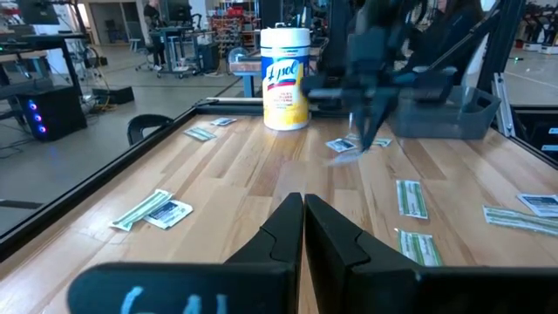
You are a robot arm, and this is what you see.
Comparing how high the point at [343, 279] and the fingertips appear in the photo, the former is lower.
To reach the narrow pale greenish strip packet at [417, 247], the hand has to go right.
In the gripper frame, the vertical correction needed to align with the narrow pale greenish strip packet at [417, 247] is 14.3 centimeters down.
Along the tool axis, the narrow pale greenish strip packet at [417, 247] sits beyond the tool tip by 16.6 centimeters.
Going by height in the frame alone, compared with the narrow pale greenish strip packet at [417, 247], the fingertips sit higher.
